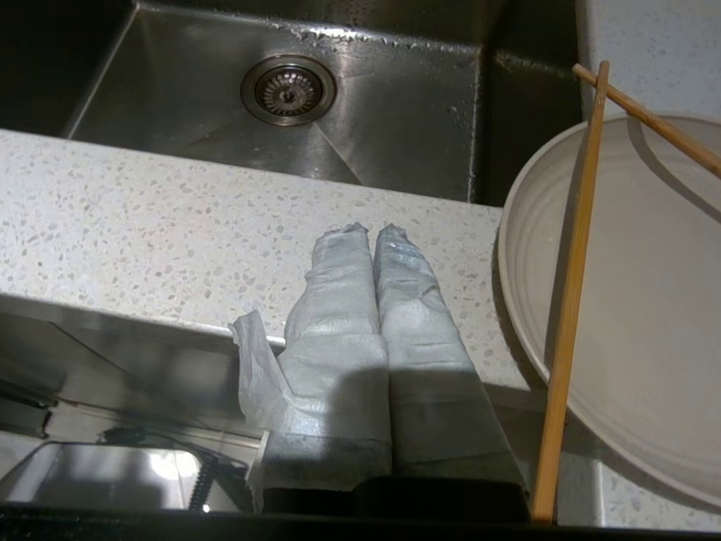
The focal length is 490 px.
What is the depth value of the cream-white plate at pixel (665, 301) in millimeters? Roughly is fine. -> The camera is 243 mm from the cream-white plate at pixel (665, 301).
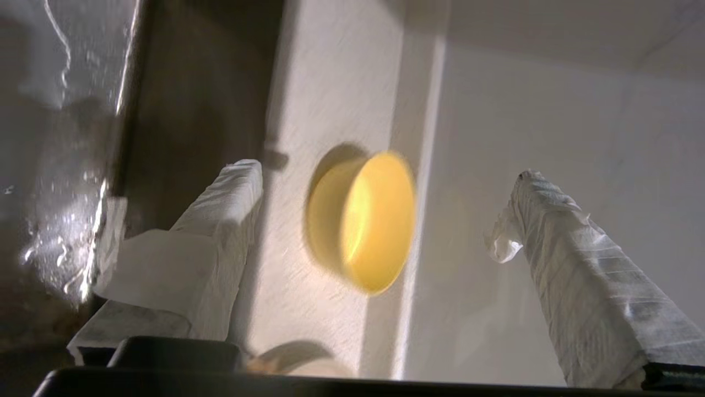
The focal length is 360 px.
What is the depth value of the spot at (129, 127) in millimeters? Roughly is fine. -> The camera is 380 mm from the spot at (129, 127).
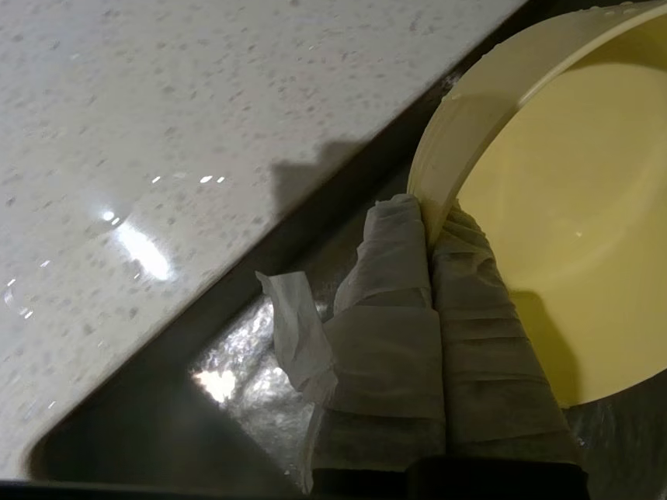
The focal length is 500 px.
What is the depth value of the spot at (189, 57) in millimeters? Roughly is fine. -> The camera is 227 mm from the spot at (189, 57).
